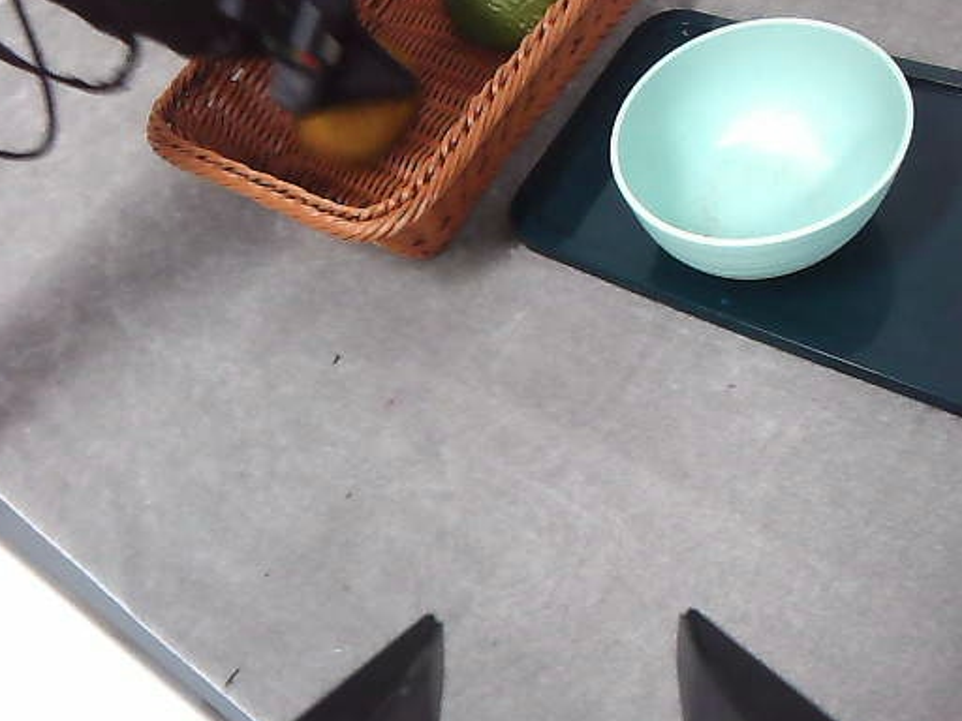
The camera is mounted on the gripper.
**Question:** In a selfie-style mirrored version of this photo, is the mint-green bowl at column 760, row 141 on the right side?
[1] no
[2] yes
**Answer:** [1] no

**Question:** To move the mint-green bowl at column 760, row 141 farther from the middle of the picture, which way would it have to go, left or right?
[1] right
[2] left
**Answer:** [1] right

